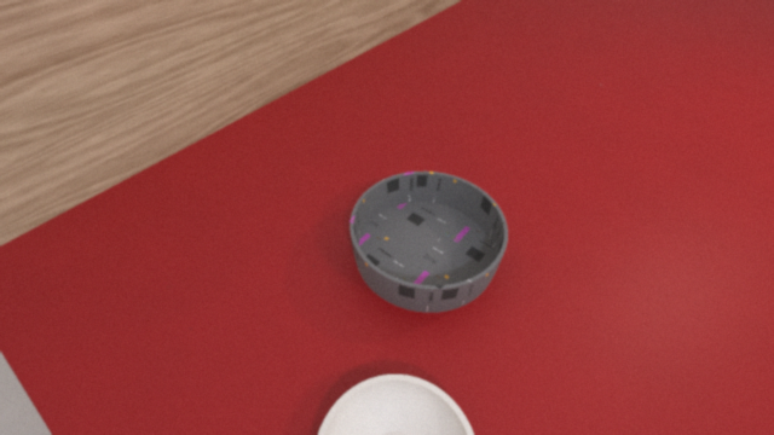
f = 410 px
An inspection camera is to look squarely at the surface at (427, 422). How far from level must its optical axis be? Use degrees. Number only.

60

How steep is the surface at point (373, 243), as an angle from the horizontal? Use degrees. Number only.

0

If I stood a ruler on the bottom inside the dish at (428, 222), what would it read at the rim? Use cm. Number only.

3.5

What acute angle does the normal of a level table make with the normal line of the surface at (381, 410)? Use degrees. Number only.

30

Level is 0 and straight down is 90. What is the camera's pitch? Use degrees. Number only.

47

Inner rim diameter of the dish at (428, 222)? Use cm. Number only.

12.4

